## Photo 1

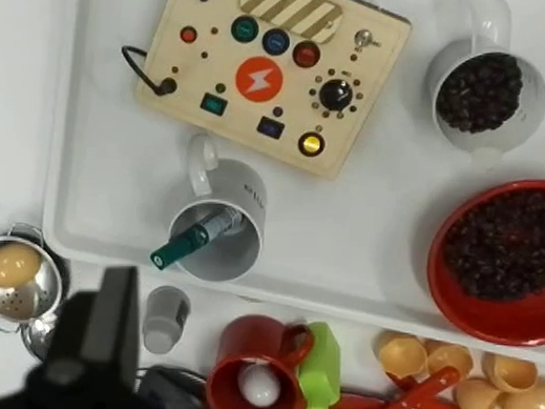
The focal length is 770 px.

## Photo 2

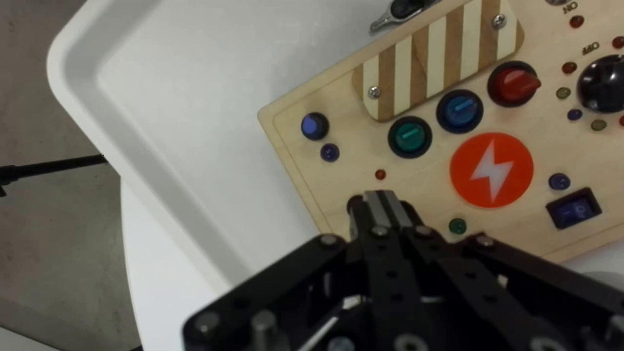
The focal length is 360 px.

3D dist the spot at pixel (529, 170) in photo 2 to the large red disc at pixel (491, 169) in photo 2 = 1.8cm
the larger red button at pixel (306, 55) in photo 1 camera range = 64.8cm
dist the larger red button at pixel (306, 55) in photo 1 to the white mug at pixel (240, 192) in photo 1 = 13.0cm
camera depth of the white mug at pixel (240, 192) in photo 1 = 67.6cm
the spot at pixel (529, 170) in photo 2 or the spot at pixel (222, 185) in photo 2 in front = the spot at pixel (529, 170) in photo 2
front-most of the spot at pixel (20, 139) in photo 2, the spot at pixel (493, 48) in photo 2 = the spot at pixel (493, 48) in photo 2
